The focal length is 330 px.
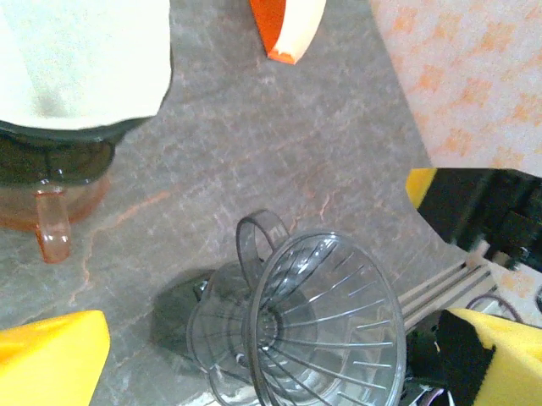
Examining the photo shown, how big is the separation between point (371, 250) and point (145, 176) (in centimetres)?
31.5

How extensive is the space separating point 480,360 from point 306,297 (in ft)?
0.46

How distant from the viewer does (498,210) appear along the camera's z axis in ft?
0.73

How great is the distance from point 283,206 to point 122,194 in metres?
0.18

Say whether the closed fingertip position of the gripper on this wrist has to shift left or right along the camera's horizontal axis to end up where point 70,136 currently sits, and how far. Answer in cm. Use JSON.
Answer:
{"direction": "left", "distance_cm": 7.7}

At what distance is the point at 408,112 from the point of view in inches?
25.68

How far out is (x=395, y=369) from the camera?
182mm

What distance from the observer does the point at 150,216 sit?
30.3 cm

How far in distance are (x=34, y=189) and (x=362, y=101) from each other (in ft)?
1.68

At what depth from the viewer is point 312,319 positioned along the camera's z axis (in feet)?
0.70

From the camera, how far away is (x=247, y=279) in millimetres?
196

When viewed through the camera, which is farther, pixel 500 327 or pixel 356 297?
pixel 356 297

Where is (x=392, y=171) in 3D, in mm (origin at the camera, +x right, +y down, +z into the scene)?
(210, -55, 556)

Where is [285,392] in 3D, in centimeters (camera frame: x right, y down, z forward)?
(1.0, 10.2, 17.8)

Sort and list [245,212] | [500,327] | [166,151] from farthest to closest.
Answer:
1. [245,212]
2. [166,151]
3. [500,327]

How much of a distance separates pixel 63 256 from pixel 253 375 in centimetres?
15.0

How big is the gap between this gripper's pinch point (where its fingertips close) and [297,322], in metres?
0.14

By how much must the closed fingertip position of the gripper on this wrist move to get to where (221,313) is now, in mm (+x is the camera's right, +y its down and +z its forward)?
(-29, 32, 109)

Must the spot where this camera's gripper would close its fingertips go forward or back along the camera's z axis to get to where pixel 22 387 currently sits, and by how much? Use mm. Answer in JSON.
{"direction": "back", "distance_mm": 29}

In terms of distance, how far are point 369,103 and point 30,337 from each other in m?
0.59

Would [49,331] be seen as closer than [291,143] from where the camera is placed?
Yes

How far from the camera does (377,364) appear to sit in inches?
7.38

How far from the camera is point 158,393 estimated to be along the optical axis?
0.27 m

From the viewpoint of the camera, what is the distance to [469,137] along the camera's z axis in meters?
0.64

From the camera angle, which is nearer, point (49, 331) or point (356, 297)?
point (49, 331)

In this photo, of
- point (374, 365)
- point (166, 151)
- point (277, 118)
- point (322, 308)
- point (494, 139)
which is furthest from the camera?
point (494, 139)

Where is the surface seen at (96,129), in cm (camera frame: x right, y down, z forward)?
(-6.9, -3.0, 13.3)
